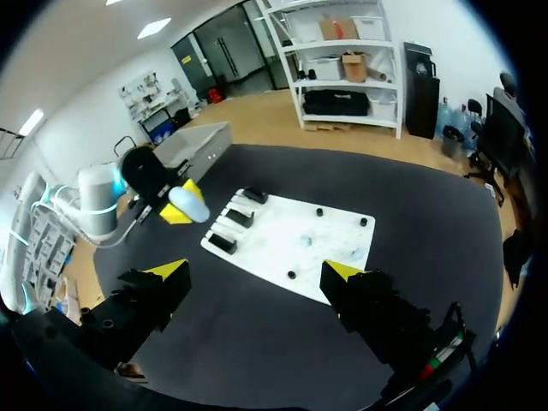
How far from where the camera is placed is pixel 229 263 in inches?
12.19

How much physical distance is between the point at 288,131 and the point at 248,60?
2.48m

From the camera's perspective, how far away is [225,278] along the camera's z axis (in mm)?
291

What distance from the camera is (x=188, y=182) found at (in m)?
0.23

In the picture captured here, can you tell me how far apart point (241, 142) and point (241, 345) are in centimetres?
225.2

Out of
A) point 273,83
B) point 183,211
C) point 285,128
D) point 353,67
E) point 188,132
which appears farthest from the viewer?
point 273,83

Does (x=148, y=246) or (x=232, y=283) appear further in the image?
(x=148, y=246)

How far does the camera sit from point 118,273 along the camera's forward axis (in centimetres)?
37.2

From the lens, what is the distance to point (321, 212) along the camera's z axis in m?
0.30

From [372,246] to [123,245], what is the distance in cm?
65.9

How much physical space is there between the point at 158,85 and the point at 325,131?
4.39 m

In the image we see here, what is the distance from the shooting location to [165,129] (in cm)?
344.2

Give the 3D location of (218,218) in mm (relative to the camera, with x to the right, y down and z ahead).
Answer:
(-94, 40, 383)

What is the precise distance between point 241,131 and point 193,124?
193.3 cm

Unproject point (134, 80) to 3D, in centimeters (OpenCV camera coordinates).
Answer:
(-315.6, -295.7, 286.2)

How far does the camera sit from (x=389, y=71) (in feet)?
3.88

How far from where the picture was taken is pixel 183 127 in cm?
390.5

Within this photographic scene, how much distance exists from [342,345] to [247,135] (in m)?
2.42

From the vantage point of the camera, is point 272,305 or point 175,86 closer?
point 272,305

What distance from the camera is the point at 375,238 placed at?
9.82 inches

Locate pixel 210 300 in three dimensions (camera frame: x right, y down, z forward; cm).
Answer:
(-9.0, 17.3, 27.0)

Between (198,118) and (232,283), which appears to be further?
(198,118)

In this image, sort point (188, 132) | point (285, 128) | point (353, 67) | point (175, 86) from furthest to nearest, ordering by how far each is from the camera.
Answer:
point (175, 86) > point (285, 128) > point (353, 67) > point (188, 132)
